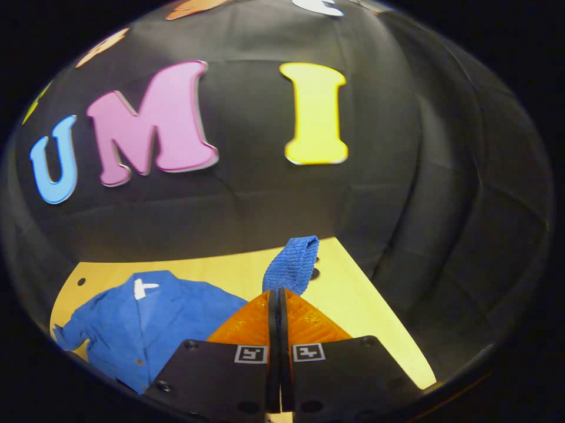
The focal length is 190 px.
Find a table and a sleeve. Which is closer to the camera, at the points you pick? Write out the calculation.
Table: pixel (361, 305), depth ≈ 37.0 cm
Sleeve: pixel (294, 264), depth ≈ 16.3 cm
Compare the depths: 16.3 < 37.0
Closer to the camera: sleeve
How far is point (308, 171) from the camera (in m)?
0.47
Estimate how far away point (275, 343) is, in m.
0.07
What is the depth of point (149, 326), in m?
0.30
